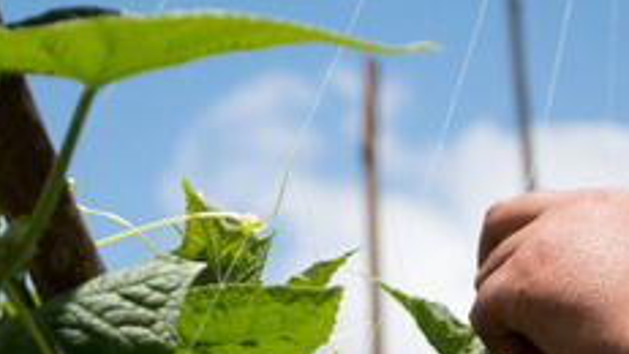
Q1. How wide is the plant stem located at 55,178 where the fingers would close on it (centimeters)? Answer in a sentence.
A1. The span of the plant stem located at 55,178 from edge to edge is 0.4 centimetres.

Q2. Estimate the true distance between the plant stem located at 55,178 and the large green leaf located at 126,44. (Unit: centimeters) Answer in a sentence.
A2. The plant stem located at 55,178 and the large green leaf located at 126,44 are 5.0 centimetres apart.

